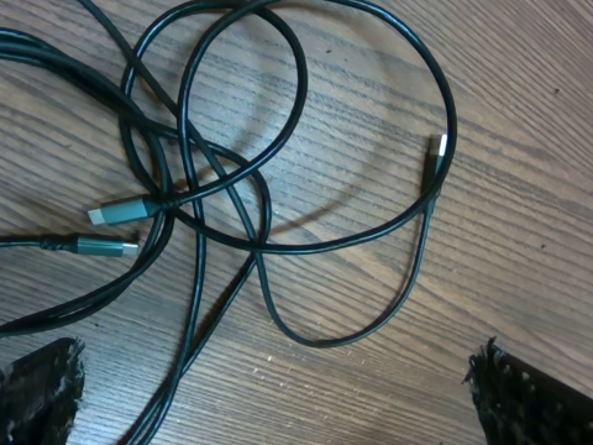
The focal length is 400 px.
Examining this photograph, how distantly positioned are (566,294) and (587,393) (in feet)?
0.33

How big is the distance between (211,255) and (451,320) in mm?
176

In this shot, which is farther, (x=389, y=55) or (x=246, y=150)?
(x=389, y=55)

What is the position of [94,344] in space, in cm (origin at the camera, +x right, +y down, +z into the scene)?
(-10.6, 6.4, 20.5)

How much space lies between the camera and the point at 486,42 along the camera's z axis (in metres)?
0.26

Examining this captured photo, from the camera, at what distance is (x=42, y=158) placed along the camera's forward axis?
0.609 feet

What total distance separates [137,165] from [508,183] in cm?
24.5

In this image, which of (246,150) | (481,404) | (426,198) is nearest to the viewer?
(481,404)

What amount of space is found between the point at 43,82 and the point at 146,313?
124mm

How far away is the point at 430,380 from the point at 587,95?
23.8cm

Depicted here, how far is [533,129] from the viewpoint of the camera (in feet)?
0.94

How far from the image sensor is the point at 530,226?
298 millimetres

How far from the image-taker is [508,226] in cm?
29.1

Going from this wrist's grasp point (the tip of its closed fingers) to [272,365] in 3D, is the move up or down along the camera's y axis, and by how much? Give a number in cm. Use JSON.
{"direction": "down", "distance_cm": 5.2}

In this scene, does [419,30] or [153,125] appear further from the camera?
[419,30]

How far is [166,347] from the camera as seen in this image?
0.22 m

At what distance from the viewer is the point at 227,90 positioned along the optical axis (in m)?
0.21

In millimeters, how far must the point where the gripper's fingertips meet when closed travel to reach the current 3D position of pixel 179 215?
124

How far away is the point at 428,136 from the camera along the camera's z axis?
25.7 cm

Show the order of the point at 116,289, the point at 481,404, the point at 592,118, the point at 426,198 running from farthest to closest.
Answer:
the point at 592,118 → the point at 426,198 → the point at 116,289 → the point at 481,404

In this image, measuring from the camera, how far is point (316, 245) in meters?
0.22

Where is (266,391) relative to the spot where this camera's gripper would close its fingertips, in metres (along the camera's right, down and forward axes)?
(-0.015, 0.069, 0.148)

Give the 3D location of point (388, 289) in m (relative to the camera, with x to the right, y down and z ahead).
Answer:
(0.059, 0.044, 0.263)

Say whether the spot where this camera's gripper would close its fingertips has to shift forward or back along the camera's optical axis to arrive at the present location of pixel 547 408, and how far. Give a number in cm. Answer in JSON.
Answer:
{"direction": "back", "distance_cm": 2.4}

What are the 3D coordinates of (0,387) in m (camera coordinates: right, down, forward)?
(-0.053, 0.029, 0.069)

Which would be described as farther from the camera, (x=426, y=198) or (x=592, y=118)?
(x=592, y=118)

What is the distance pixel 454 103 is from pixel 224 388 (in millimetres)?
219
